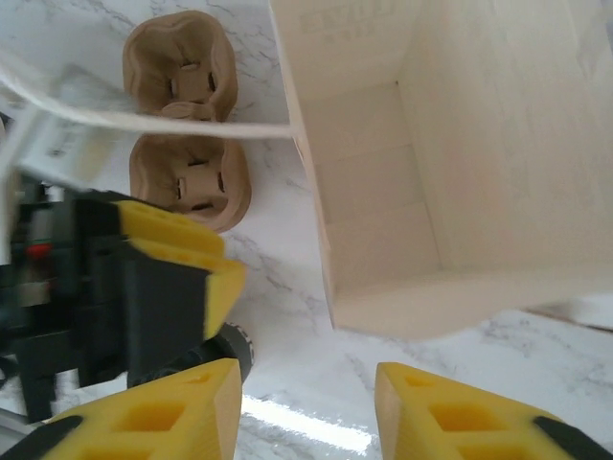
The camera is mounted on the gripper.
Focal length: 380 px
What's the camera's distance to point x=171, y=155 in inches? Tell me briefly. Approximately 14.7in.
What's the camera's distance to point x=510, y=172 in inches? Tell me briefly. About 8.3in.
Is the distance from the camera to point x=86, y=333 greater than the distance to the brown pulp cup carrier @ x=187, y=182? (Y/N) N
